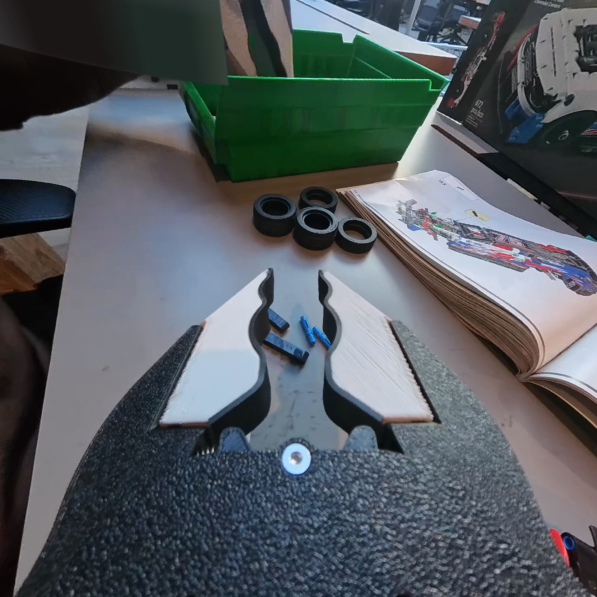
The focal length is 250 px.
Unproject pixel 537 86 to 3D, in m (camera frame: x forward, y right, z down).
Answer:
(0.399, 0.381, -0.338)

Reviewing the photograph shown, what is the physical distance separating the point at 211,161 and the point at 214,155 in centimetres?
6.3

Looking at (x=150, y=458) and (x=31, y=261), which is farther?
(x=31, y=261)

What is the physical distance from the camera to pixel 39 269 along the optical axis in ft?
2.40

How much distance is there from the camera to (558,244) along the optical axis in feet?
0.86

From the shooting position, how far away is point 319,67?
40.7cm

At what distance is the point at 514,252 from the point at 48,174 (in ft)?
6.45

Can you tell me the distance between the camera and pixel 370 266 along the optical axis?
250 mm

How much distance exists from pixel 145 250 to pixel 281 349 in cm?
15.5

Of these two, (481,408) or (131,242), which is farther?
(131,242)

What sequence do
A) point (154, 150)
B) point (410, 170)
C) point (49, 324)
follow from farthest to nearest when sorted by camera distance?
1. point (410, 170)
2. point (154, 150)
3. point (49, 324)

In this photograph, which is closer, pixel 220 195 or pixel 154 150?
pixel 220 195

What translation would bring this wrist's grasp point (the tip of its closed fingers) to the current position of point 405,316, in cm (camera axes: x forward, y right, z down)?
(6.6, 9.4, 3.0)

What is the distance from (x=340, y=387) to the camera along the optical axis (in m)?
0.07

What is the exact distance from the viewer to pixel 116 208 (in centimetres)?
25.0

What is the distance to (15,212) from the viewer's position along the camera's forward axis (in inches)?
10.30

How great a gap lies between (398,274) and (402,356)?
18.4 cm

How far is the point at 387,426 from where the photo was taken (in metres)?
0.06

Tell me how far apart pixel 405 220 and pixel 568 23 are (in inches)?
16.20

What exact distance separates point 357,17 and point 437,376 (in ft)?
3.79

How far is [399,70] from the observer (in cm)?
35.5

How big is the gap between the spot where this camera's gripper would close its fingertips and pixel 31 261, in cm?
93.6

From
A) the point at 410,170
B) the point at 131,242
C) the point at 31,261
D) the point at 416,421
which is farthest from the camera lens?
the point at 31,261

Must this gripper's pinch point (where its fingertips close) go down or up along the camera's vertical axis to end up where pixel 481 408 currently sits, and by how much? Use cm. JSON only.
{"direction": "down", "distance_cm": 4.3}

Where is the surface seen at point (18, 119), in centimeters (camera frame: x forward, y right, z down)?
(28.3, -31.6, -20.2)

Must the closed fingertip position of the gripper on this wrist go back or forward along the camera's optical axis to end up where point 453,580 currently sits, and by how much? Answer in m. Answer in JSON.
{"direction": "back", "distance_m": 0.115}

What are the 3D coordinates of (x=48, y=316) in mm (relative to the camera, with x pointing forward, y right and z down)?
(283, -282, 21)
